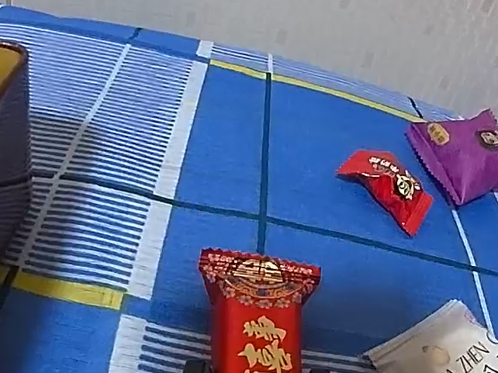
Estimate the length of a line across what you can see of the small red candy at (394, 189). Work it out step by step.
True size ≈ 4.2 cm
Opposite edges: (353, 154), (425, 216)
Size in pixels = sqrt((425 - 353)^2 + (216 - 154)^2) = 95 px
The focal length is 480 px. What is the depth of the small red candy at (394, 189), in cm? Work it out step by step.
Distance from the camera = focal length * true size / size in pixels = 480 * 4.2 / 95 = 21.2 cm
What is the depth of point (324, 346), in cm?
14.8
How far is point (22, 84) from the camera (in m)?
0.12
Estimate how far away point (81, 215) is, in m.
0.15
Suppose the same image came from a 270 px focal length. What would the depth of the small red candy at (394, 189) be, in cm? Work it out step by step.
Distance from the camera = focal length * true size / size in pixels = 270 * 4.2 / 95 = 11.9 cm
